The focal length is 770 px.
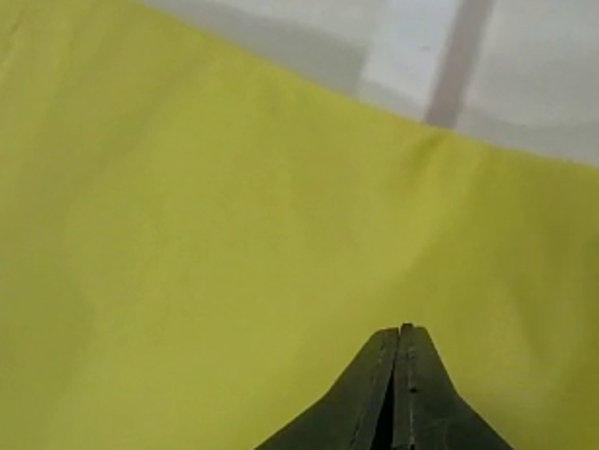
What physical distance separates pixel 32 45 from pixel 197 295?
0.182 metres

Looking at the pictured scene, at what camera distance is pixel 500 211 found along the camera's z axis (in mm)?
216

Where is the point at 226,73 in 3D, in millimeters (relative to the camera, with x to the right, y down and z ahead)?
(-24, -52, 275)

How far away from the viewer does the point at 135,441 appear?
0.961ft

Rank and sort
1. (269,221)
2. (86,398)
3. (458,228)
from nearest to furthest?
(458,228) → (269,221) → (86,398)

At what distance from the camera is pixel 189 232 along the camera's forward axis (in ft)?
0.936

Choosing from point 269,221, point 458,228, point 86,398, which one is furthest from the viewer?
point 86,398

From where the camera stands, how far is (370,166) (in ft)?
0.792

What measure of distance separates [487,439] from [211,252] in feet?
0.651

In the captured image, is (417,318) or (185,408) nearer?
(417,318)

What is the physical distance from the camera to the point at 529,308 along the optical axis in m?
0.200

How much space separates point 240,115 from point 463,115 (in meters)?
0.076

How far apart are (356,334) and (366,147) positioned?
58 millimetres

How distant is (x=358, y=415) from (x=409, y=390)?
1.2 cm

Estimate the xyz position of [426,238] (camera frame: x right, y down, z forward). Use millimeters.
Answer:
(39, 4, 231)

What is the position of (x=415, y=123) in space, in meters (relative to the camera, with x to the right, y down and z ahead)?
(0.035, -0.030, 0.231)

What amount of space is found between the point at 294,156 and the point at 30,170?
0.161 metres

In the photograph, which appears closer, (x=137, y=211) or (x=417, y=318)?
(x=417, y=318)

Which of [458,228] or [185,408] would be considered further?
[185,408]

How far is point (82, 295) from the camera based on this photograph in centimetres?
32.0

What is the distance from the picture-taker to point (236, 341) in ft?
0.883

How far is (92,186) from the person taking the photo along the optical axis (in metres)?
0.325

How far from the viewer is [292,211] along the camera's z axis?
0.259 m
